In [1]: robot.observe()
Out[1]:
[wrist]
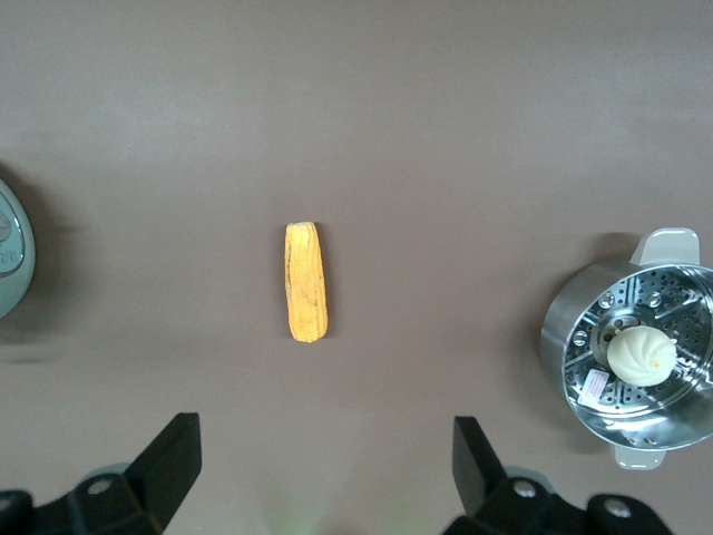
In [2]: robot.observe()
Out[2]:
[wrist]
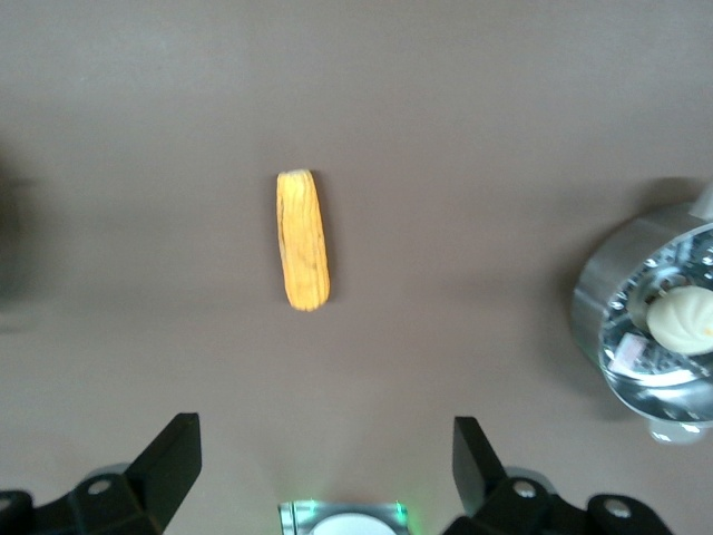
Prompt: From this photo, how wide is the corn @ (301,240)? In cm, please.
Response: Approximately 4.9 centimetres.

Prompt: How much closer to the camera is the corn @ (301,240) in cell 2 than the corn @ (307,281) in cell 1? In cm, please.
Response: 8.1 centimetres.

